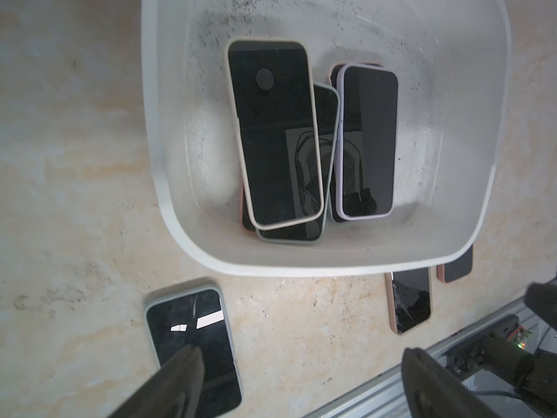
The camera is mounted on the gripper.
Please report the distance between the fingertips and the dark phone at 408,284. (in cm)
30.8 cm.

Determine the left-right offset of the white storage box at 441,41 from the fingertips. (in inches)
7.2 in right.

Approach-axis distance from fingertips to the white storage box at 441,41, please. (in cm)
29.0 cm.

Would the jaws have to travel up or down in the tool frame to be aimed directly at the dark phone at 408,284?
Down.

